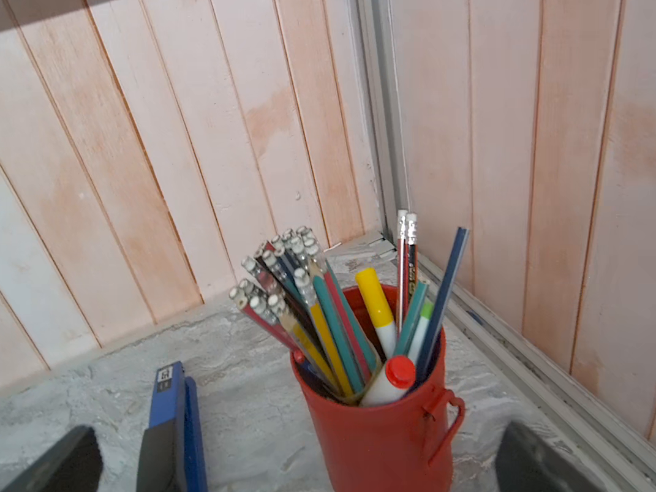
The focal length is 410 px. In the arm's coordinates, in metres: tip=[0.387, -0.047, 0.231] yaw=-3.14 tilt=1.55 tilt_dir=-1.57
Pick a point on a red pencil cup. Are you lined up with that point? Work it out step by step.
Red pencil cup: at (380, 451)
Going straight down, the gripper lands: below the picture
Offset right in the picture ≈ 0.008 m
Offset up in the picture ≈ 0.082 m
Picture right, in the arm's axes = (cos(yaw), sin(yaw)) = (cos(-3.14), sin(-3.14)) = (-1.000, -0.002)
Picture up, in the arm's axes = (-sin(yaw), cos(yaw)) = (0.002, -1.000)
Move = offset right × picture right + offset up × picture up = 0.008 × (-1.000, -0.002) + 0.082 × (0.002, -1.000) = (-0.008, -0.082) m
Goal = tip + move = (0.387, -0.047) + (-0.008, -0.082) = (0.379, -0.129) m
Length of the move = √((-0.008)² + (-0.082)²) = 0.082 m
Lined up (within 0.02 m)? 0.082 ≥ 0.02, so no
